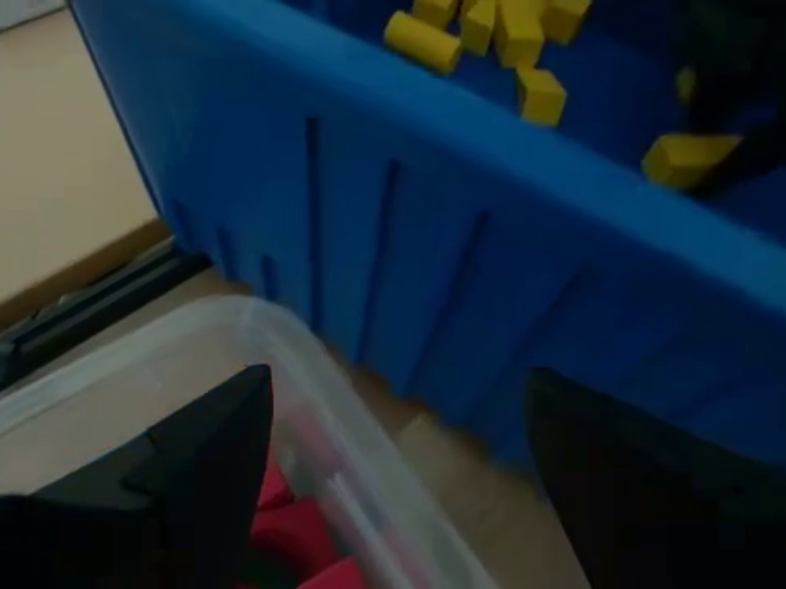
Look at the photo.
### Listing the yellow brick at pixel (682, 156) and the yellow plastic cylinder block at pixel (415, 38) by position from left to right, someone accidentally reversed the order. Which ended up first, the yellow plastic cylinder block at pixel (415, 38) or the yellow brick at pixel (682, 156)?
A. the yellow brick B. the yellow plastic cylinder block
A.

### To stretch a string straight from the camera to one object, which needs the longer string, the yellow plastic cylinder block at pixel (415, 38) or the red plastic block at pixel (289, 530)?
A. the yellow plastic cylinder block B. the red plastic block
A.

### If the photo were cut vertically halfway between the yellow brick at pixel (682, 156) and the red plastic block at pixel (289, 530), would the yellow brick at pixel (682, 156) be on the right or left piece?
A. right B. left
A.

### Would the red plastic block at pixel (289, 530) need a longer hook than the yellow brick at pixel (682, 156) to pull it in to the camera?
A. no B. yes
A.

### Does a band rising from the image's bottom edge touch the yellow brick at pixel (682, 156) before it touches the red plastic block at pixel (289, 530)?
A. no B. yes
A.

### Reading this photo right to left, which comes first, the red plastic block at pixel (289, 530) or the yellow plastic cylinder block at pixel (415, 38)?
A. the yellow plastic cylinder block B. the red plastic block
A.

